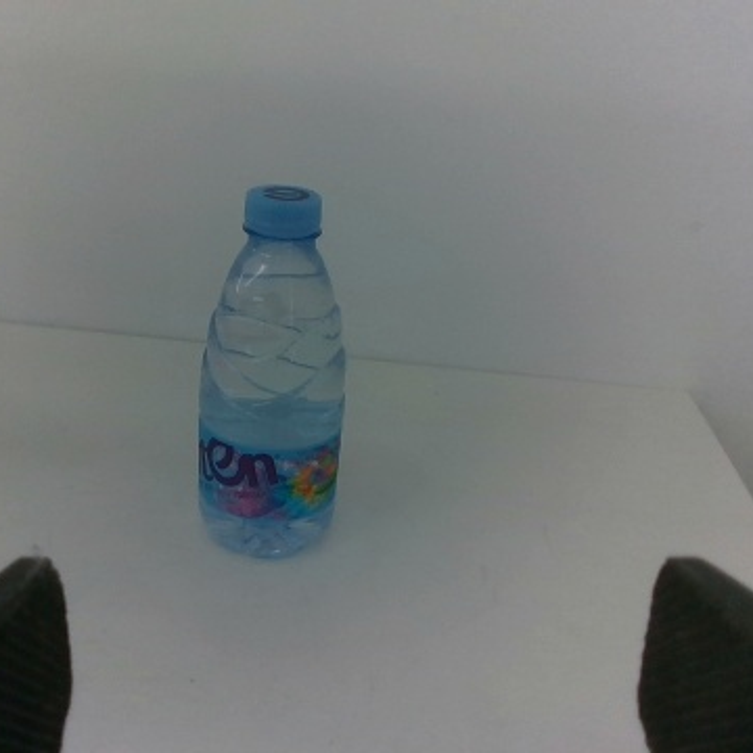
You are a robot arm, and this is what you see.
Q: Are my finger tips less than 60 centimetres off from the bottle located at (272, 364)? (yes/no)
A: yes
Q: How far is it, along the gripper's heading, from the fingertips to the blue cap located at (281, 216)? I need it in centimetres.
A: Roughly 27.7 centimetres.
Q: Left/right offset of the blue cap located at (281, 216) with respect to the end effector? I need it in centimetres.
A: Something like 1.8 centimetres to the left.
